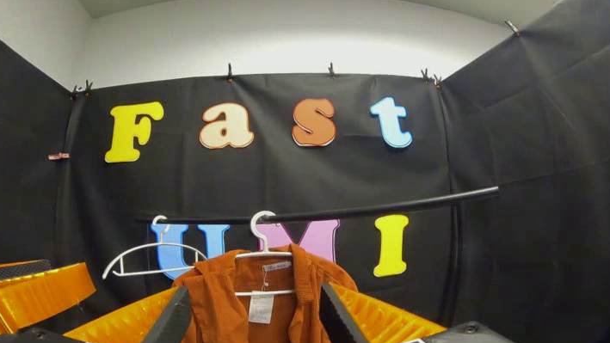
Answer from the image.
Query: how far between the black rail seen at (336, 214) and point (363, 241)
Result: Between the black rail seen at (336, 214) and point (363, 241), the distance is 0.690 metres.
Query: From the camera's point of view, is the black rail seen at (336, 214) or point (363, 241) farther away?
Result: Between point (363, 241) and the black rail seen at (336, 214), the more distant from the lens is point (363, 241).
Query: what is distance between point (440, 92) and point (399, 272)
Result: Measured in 3D, the distance from point (440, 92) to point (399, 272) is 1.113 metres.
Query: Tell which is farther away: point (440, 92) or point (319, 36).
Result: Of the two, point (440, 92) and point (319, 36), the farther is point (319, 36).
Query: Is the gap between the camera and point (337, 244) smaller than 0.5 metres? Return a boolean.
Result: false
